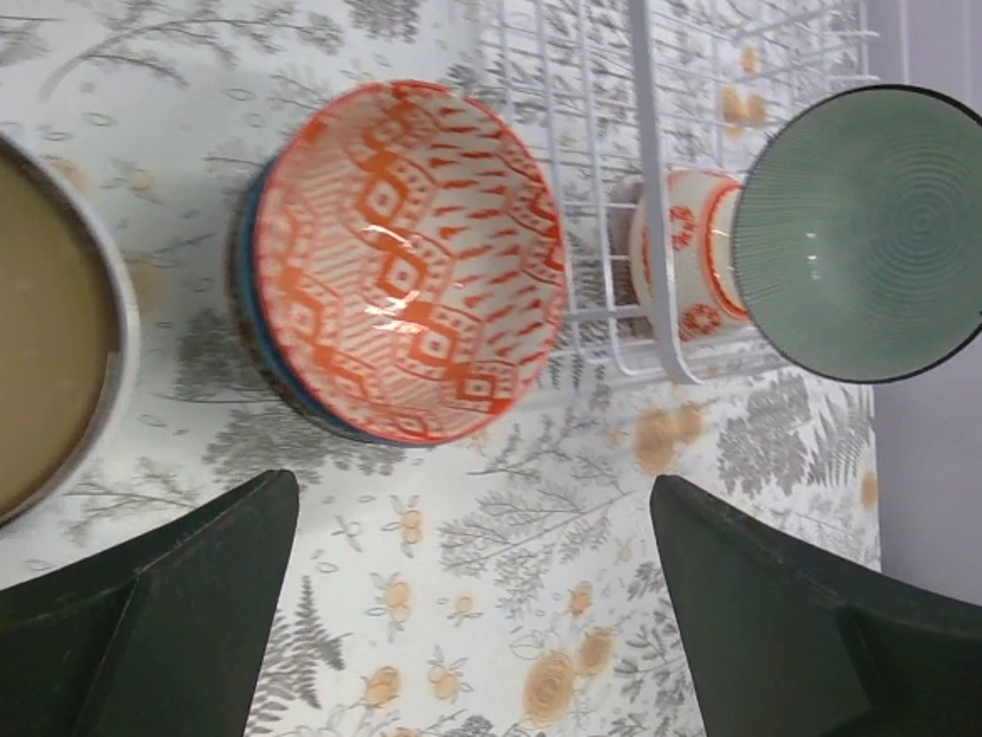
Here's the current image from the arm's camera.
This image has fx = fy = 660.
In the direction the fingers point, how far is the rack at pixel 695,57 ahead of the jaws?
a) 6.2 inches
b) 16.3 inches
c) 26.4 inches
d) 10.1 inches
b
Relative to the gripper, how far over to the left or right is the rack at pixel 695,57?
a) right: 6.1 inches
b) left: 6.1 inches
a
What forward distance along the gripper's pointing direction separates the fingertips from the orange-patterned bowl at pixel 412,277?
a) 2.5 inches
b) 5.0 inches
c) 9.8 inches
b
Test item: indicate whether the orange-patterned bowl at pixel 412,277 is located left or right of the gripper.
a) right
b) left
b
